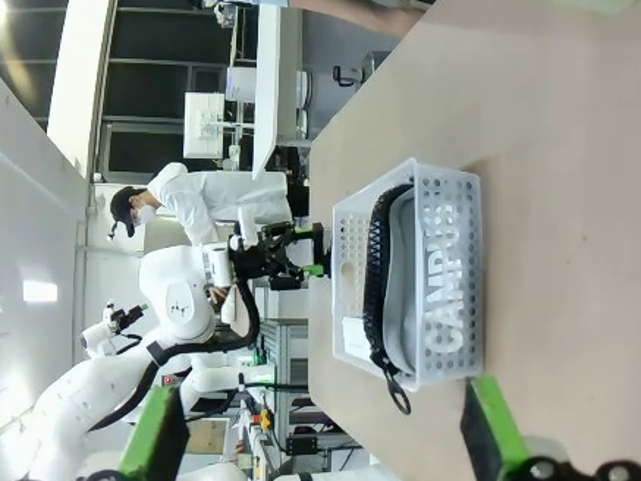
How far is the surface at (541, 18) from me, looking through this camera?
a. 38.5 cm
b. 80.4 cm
a
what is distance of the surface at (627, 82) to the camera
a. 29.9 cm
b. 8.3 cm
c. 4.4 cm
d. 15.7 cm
a
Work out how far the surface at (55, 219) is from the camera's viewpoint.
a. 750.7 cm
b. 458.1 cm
b
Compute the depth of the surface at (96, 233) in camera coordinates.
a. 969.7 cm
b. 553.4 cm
b
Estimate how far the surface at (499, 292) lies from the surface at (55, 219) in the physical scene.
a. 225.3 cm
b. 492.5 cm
b
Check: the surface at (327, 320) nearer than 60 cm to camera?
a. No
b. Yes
a
